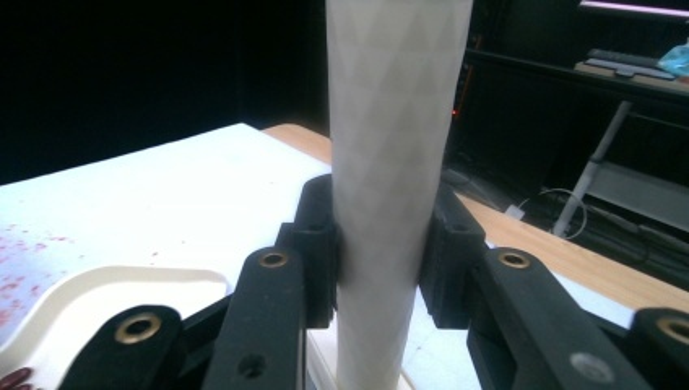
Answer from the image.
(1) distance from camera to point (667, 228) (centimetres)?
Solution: Close to 149.8 centimetres.
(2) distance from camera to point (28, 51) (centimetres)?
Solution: Close to 77.1 centimetres.
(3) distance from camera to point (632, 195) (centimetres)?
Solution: Close to 130.2 centimetres.
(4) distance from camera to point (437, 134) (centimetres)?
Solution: Close to 7.0 centimetres.
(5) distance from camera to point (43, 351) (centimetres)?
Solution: Close to 20.8 centimetres.
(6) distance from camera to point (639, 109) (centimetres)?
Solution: Close to 121.3 centimetres.
